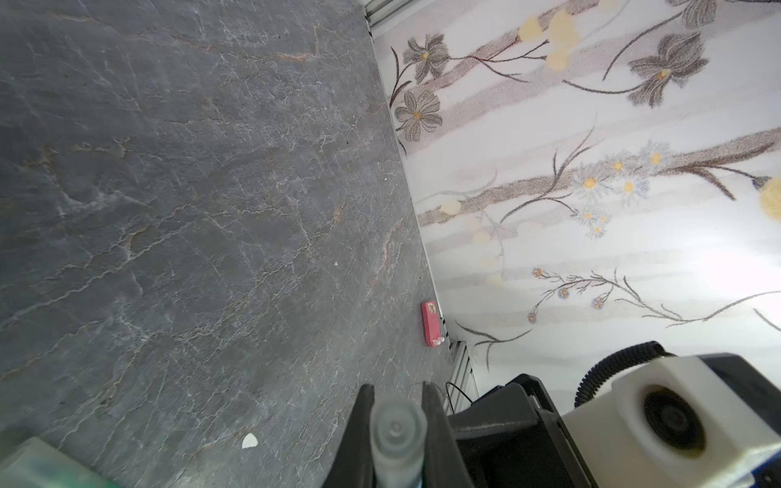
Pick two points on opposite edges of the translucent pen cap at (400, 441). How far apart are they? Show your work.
Real size ≈ 1.4 cm
Edge pixels: (370, 441), (425, 441)
Size in pixels = 425 − 370 = 55 px
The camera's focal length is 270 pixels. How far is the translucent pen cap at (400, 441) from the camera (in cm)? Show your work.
Distance from the camera = focal length × real size ÷ size in pixels = 270 × 1.4 ÷ 55 = 6.9 cm
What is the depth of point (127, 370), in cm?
14.4
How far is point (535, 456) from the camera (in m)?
0.139
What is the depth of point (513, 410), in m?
0.145
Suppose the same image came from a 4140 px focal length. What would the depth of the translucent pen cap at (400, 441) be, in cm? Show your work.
Distance from the camera = focal length × real size ÷ size in pixels = 4140 × 1.4 ÷ 55 = 105.4 cm
